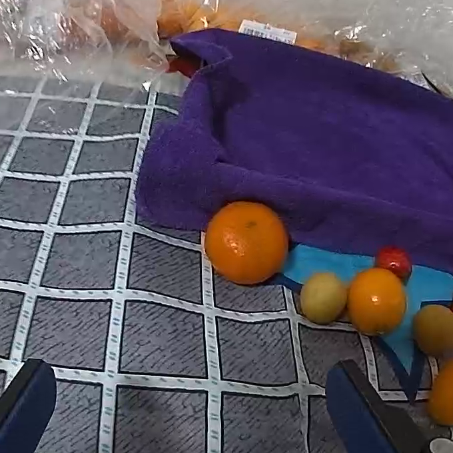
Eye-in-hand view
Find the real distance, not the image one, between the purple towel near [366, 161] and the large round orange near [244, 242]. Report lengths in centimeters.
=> around 15.8cm
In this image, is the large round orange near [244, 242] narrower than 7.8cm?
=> yes
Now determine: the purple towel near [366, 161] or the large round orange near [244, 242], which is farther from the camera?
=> the purple towel
